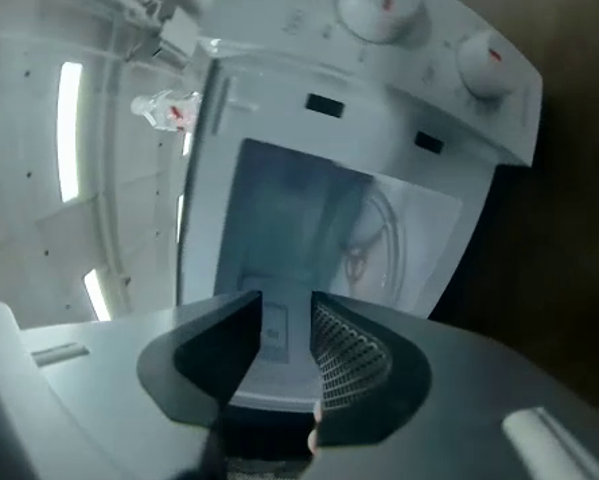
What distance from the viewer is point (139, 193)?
10.654ft

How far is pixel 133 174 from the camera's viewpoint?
289.3 cm

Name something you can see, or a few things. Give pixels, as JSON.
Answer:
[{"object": "glass turntable plate", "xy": [385, 244]}]

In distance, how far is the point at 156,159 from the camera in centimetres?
343.0

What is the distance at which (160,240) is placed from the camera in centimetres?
454.0

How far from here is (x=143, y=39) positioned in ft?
4.594

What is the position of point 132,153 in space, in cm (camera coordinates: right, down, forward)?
(-289.8, -137.5, 264.4)

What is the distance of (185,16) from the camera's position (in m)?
1.538

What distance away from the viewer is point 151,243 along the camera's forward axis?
421.8 cm

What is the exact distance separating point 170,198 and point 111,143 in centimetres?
221.4

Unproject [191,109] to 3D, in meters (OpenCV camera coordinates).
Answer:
(-0.170, -0.198, 0.250)

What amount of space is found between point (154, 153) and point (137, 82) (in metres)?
1.478

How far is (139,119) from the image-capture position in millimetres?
2442

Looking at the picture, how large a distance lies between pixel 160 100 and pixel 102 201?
3.493 metres
